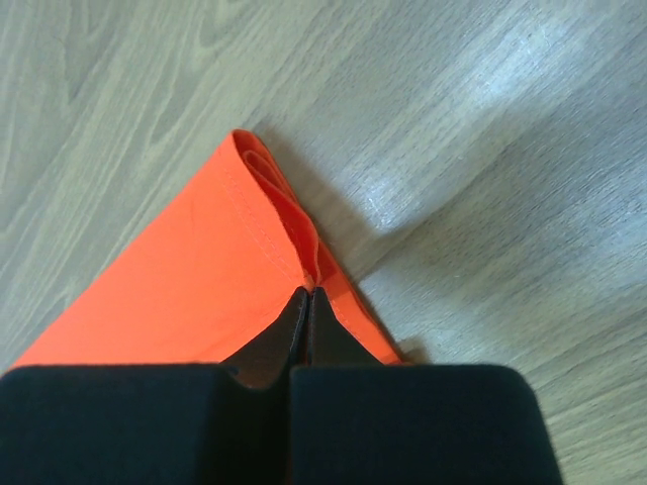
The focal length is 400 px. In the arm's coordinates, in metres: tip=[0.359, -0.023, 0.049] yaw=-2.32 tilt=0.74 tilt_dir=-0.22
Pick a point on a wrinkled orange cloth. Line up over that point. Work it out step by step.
Wrinkled orange cloth: at (216, 267)
Where the gripper would land: (341, 273)
Gap right in the picture ≈ -0.070 m
Gap up in the picture ≈ -0.007 m
Picture right, in the arm's axes = (cos(yaw), sin(yaw)) = (cos(-2.32), sin(-2.32)) = (-0.681, -0.732)
Picture up, in the arm's axes = (-sin(yaw), cos(yaw)) = (0.732, -0.681)
Move = gap right * picture right + gap up * picture up = -0.070 * (-0.681, -0.732) + (-0.007) * (0.732, -0.681) = (0.043, 0.056) m
Target = tip + move = (0.359, -0.023) + (0.043, 0.056) = (0.402, 0.033) m
Length of the move = sqrt(0.043^2 + 0.056^2) = 0.071 m
Lined up already (within 0.02 m)? 0.071 >= 0.02, so no
